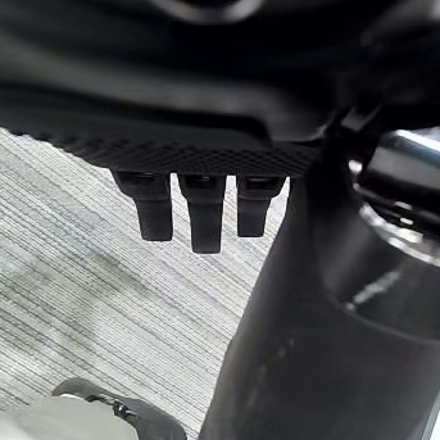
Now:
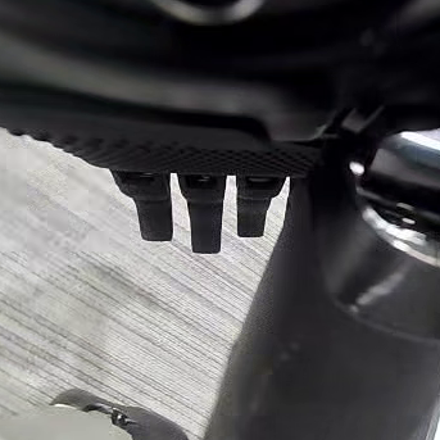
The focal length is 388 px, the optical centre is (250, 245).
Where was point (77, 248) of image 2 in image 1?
[87, 239]
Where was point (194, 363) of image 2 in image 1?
[195, 359]
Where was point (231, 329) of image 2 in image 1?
[233, 326]
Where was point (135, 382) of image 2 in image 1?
[137, 375]
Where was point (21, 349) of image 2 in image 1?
[26, 336]
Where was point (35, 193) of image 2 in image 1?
[47, 181]
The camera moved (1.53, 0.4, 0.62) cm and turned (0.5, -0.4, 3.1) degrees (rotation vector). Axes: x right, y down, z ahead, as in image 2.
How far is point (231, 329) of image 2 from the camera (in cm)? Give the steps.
In image 1: (233, 326)
Lens distortion: small
With the camera's turn undone = (233, 326) rotated by (-0.5, 0.4, -3.1) degrees = (240, 330)
Shift in x = 240 - 231 = 9 px, too small to triangulate
Depth by eye: about 63.8 cm
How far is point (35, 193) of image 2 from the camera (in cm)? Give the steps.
In image 1: (47, 181)
Lens distortion: small
With the camera's turn undone = (47, 181) rotated by (-0.5, 0.4, -3.1) degrees = (48, 196)
Shift in x = 48 - 35 = 13 px
Pixels from centre = 48 - 250 = -202 px
Depth = (focal length * move right - pixels from centre * move ahead) / shift = (388 * 1.53 - (-202) * 0.62) / 13 = (593.64 - (-125.24)) / 13 = 718.88 / 13 = 55.3 cm
